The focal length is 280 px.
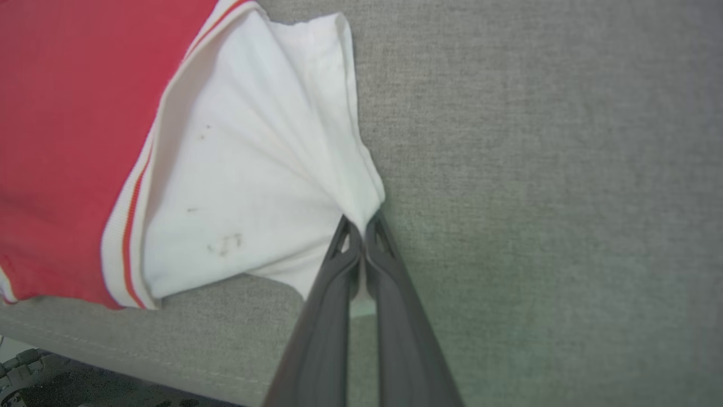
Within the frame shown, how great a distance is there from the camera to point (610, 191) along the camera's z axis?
10.6cm

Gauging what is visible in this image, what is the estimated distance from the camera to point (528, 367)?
0.106 metres

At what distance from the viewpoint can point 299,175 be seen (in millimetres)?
119

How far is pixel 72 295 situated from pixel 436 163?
7.80 inches

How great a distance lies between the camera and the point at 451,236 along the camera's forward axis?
4.49 inches

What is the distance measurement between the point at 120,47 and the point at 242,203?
11.5 centimetres

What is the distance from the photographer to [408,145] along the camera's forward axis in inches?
4.62

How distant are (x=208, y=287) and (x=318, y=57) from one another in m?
0.118

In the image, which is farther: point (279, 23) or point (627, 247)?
point (279, 23)

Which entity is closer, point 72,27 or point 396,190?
point 396,190

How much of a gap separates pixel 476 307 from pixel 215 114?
144mm

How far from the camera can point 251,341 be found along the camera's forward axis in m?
0.122

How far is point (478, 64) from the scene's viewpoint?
11.7 cm

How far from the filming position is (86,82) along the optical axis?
0.147 m

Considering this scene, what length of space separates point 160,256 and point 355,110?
4.27 inches

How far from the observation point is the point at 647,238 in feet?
0.341

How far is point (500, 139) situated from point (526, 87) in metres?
0.025

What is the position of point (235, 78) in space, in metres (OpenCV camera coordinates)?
(-0.058, -0.057, 0.126)

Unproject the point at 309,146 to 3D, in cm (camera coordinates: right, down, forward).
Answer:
(-2.1, -2.3, 11.2)

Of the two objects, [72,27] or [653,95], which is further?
[72,27]

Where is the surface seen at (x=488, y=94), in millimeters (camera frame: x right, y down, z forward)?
(53, -45, 115)
